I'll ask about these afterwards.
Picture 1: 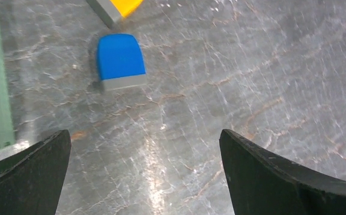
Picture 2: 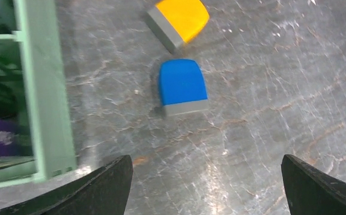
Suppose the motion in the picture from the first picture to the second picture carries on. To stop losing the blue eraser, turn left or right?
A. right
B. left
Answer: A. right
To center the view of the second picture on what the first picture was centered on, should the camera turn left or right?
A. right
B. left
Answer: A. right
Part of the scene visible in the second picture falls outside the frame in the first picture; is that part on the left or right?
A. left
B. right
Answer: A. left
